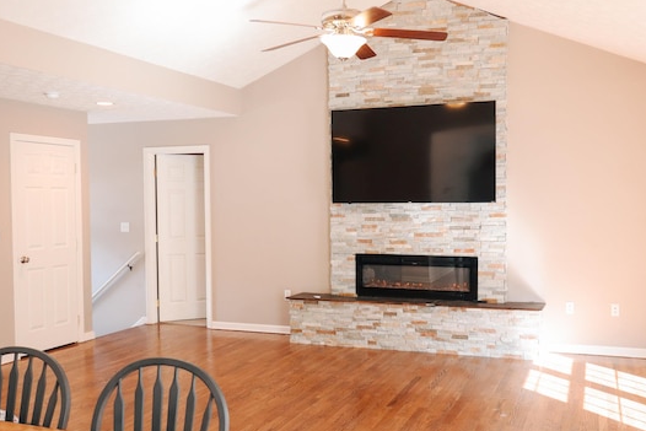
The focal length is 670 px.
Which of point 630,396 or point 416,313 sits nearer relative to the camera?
point 630,396

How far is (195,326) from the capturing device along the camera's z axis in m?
8.20

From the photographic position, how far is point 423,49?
6860 millimetres

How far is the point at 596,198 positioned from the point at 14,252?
553 cm

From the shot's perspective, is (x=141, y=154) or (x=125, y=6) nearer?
(x=125, y=6)

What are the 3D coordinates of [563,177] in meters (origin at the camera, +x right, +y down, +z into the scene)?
(2.30, -0.36, 6.41)

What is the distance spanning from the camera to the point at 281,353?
6692 mm

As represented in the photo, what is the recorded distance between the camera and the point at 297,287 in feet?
24.9

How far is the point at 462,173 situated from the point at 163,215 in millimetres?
3832

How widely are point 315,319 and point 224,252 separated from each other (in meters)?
1.56

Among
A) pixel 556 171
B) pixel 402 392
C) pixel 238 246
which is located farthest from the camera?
pixel 238 246

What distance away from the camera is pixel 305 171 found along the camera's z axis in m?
7.52

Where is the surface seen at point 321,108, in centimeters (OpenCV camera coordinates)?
(-2, -117, 743)

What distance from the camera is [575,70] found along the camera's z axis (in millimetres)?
6329

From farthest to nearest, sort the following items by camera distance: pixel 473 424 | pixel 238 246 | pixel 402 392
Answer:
pixel 238 246 → pixel 402 392 → pixel 473 424

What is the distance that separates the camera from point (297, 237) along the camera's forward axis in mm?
7574

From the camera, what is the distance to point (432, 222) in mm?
6861

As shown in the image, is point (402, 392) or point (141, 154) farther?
point (141, 154)

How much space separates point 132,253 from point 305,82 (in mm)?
3109

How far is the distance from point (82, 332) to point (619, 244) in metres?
5.56

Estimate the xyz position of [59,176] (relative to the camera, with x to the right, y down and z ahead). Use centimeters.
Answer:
(-270, -40, 702)

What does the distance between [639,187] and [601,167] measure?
38cm

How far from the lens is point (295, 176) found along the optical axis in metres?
7.57
